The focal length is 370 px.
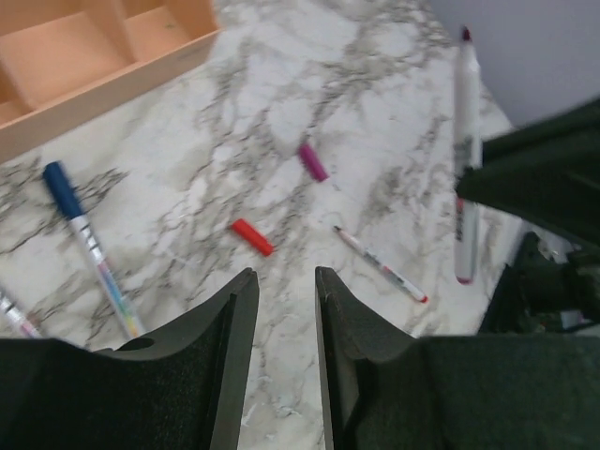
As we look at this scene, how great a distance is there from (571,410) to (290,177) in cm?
33.7

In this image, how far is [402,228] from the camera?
1.381ft

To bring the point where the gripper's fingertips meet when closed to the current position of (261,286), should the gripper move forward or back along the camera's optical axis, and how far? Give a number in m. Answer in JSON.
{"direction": "forward", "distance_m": 0.165}

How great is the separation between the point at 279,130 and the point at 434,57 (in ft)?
1.090

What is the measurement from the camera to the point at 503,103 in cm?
64.3

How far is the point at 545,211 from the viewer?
0.147 metres

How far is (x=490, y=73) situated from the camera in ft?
2.049

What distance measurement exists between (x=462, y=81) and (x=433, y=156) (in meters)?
0.385

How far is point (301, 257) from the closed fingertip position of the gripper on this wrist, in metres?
0.194

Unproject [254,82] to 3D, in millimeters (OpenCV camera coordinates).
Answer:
(-49, -147, 368)

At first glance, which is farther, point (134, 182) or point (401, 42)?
point (401, 42)

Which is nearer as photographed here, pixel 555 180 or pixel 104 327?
pixel 555 180

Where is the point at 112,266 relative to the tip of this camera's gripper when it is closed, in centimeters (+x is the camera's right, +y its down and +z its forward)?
(-12.9, 0.8, 11.1)

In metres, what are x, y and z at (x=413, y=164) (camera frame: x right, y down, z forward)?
(0.138, -0.082, 0.461)

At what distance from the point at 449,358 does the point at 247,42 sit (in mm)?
406

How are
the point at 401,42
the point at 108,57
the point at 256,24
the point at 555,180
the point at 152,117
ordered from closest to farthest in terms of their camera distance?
the point at 555,180 < the point at 108,57 < the point at 152,117 < the point at 256,24 < the point at 401,42

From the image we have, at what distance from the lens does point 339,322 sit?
0.089 metres

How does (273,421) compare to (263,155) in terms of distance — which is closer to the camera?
(273,421)

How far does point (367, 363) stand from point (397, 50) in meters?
0.549

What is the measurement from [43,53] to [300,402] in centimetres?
32.2

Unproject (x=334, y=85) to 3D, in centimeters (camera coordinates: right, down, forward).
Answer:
(3.6, -16.7, 42.5)

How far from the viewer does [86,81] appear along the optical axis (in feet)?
0.851

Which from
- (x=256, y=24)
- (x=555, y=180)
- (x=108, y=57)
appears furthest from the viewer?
(x=256, y=24)

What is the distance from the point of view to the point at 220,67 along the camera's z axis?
35.1cm

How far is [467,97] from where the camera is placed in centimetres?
12.7

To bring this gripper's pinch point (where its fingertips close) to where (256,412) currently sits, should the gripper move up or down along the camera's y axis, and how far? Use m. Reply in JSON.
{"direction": "down", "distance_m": 0.124}

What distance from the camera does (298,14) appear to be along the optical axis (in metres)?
0.427
